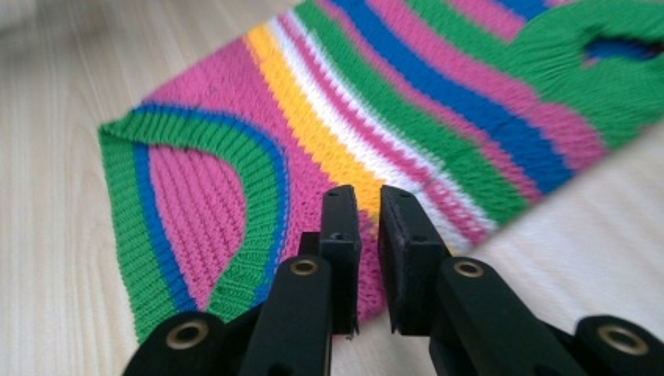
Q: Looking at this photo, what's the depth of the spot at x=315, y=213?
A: 12.3 cm
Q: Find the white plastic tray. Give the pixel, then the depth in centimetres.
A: No white plastic tray in view
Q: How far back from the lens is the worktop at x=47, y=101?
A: 23.3 cm
